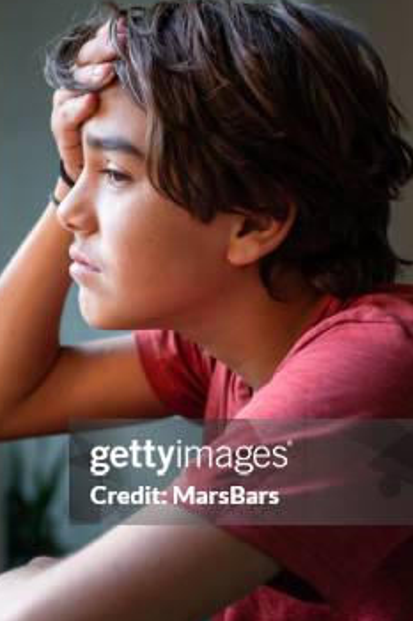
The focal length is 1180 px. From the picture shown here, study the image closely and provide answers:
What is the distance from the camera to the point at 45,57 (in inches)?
29.6

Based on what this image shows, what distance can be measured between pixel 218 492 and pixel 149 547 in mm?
42

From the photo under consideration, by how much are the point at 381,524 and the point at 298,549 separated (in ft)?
0.19

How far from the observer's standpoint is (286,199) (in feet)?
2.15

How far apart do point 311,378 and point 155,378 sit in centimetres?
28

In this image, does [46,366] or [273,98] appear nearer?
[273,98]

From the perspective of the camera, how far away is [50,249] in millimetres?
792

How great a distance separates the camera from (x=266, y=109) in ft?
2.04

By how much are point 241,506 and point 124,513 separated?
0.43ft

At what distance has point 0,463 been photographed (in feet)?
3.02

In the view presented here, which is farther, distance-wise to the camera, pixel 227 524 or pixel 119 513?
pixel 119 513

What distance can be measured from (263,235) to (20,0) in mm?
266

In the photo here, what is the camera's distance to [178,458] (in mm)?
714

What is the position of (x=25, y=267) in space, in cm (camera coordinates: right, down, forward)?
(-12, -3, 80)

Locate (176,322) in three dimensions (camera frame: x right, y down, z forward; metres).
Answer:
(-0.02, 0.01, 0.68)

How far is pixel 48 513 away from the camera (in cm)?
77

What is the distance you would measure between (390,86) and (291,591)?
32 centimetres

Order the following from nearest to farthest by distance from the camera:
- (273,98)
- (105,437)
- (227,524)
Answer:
(227,524) < (273,98) < (105,437)

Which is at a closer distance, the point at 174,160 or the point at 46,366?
the point at 174,160

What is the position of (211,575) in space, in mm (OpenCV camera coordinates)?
(2, 118, 529)

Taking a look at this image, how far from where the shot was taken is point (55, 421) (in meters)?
0.82

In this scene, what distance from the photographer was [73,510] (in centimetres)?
66

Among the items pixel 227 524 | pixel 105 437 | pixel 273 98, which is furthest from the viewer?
pixel 105 437
